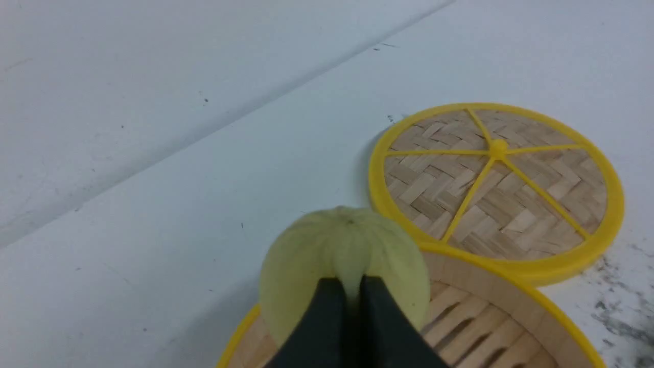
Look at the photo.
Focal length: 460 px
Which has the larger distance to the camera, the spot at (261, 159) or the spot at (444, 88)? the spot at (444, 88)
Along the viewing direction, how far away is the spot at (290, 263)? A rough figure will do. 128mm
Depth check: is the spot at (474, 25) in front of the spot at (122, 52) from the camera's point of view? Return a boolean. false
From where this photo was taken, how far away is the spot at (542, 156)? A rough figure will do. 414mm
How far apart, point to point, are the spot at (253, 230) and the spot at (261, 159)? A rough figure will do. 91mm
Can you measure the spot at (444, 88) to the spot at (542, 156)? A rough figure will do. 164mm
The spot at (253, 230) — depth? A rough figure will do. 407mm
